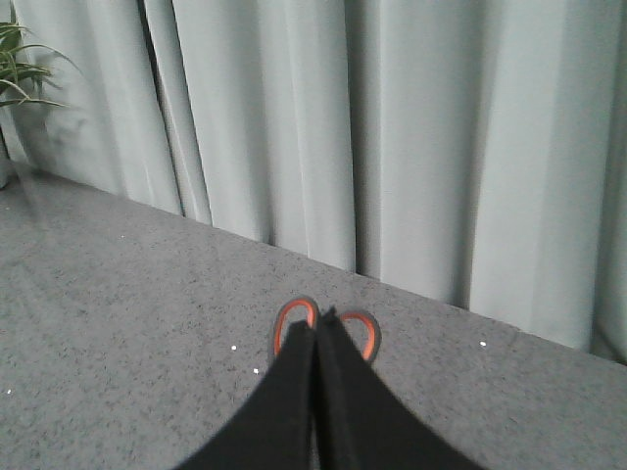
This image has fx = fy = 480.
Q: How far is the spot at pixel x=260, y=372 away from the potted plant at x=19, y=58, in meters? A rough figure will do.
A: 0.78
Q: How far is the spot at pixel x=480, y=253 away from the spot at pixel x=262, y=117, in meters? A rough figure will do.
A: 0.33
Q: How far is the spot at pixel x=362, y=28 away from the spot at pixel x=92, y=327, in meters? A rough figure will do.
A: 0.46
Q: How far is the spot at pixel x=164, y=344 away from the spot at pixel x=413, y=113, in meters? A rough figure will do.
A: 0.37
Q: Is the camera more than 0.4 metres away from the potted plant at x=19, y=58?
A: Yes.
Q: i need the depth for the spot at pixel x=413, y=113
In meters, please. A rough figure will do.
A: 0.50
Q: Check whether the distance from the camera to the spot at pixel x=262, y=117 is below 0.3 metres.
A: No.
